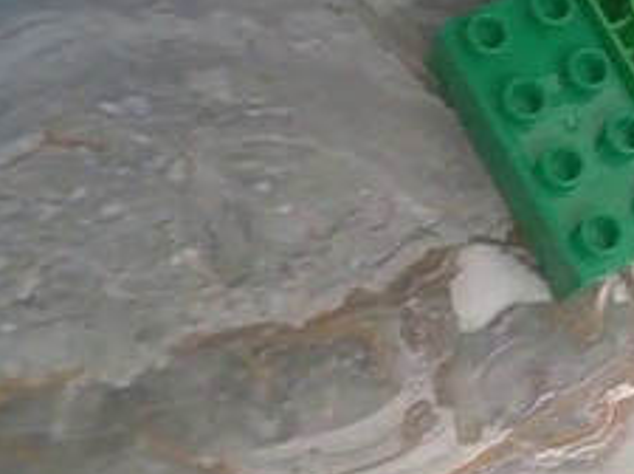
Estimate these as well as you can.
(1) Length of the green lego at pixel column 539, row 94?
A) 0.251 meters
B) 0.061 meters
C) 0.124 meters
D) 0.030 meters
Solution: B)
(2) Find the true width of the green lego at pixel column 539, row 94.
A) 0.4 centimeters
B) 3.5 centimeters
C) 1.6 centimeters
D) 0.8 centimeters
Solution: B)
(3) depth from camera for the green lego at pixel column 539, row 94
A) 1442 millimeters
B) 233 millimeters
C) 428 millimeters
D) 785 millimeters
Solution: B)
